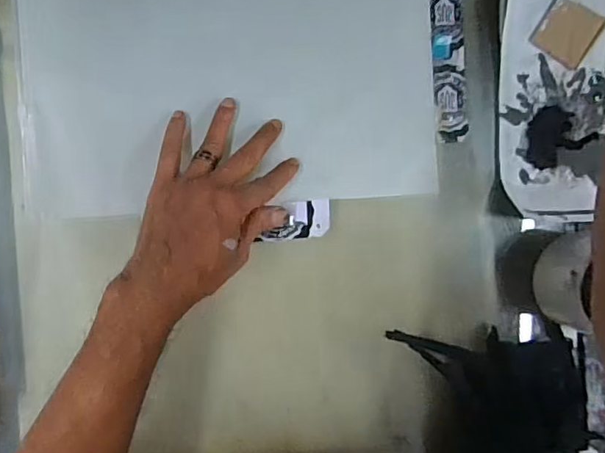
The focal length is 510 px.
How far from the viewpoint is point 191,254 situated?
0.341 m

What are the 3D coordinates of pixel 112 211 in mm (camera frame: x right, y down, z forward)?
(-157, -12, 395)

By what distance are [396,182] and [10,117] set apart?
329mm

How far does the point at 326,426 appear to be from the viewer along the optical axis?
0.501 metres

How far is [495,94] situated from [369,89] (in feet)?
0.388

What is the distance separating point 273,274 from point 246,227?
0.402 ft

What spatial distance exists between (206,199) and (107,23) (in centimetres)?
16.9

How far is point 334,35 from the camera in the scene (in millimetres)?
440

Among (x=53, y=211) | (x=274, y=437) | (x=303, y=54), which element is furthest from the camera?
(x=274, y=437)

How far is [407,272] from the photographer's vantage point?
51.8 centimetres

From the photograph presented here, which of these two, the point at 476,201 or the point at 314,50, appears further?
the point at 476,201

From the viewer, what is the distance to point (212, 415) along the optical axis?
0.479 meters

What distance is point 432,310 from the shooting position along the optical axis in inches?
20.72

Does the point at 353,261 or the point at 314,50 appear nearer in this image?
the point at 314,50

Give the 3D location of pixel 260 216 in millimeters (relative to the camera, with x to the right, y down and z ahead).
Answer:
(-35, -9, 395)

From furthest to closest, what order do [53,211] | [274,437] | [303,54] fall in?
1. [274,437]
2. [303,54]
3. [53,211]

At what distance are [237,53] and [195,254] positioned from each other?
18.3 cm

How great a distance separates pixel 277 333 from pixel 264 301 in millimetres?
33

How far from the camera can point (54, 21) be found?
1.188 ft

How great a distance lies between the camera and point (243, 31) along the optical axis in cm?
41.5

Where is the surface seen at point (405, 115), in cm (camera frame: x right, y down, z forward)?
(8.5, -9.8, 46.1)

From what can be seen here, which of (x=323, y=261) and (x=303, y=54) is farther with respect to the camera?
(x=323, y=261)

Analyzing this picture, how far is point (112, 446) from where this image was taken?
30.0 cm
